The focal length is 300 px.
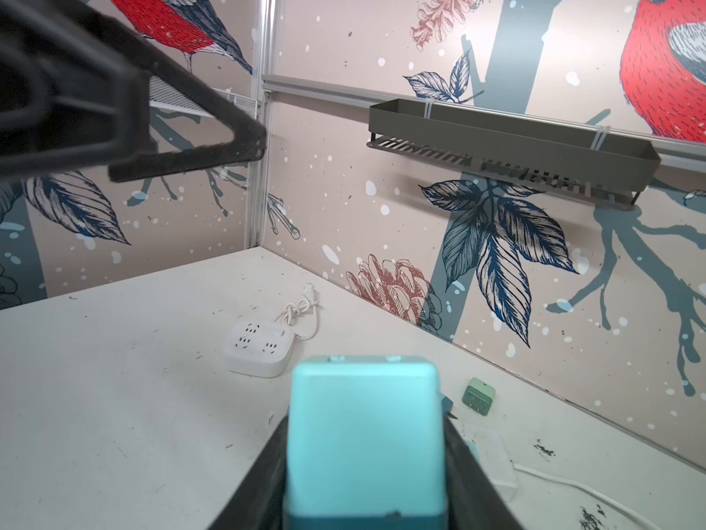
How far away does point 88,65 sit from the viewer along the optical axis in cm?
5.2

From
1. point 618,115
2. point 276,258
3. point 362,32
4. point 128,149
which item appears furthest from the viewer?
point 276,258

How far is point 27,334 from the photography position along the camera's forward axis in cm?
45.1

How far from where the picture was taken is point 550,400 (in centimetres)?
52.6

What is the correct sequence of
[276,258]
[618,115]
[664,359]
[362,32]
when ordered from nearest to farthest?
[618,115] < [664,359] < [362,32] < [276,258]

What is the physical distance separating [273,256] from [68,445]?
553 mm

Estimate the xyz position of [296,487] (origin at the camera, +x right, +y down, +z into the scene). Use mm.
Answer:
(-13, 49, 72)

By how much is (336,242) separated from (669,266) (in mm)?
650

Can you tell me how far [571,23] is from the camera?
17.97 inches

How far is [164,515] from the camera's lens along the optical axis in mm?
292

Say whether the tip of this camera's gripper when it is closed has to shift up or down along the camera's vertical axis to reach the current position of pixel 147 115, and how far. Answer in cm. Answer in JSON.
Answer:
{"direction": "up", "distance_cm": 7.6}

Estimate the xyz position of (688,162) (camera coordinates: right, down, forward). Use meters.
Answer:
(0.454, -0.131, 0.379)

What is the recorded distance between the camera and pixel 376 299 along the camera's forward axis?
758 mm

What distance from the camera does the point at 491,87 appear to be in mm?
535

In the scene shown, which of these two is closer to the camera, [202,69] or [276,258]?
[202,69]

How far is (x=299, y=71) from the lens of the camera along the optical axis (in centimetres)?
74.1

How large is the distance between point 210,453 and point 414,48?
2.355 ft

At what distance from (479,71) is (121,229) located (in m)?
0.78

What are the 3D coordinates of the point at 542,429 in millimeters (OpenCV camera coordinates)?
(301, 244, 461)

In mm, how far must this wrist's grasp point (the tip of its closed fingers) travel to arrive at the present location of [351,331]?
513

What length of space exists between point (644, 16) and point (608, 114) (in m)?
0.12

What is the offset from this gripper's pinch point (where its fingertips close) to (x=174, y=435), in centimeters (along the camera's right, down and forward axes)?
(-21.0, 13.7, 26.4)

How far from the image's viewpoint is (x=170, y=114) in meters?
0.66

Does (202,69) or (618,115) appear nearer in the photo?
(618,115)

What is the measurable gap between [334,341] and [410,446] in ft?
1.66

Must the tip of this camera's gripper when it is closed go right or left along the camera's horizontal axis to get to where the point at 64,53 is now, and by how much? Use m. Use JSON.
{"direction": "left", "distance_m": 0.051}
